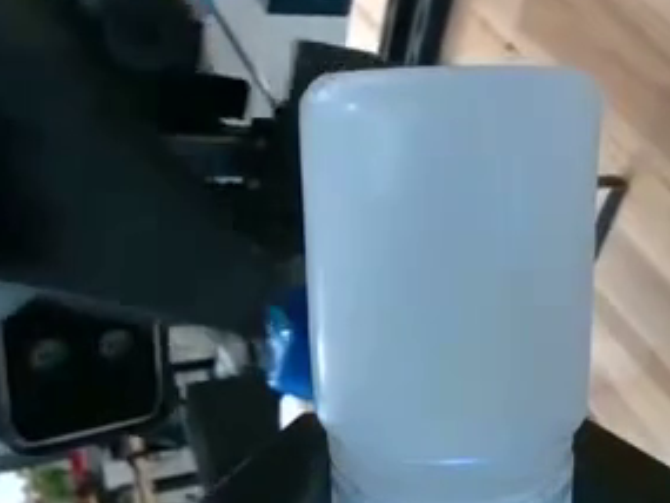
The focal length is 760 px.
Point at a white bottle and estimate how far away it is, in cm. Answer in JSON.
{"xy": [447, 151], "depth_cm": 8.1}
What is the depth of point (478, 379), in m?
0.089
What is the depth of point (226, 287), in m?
0.139
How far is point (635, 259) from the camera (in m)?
0.466
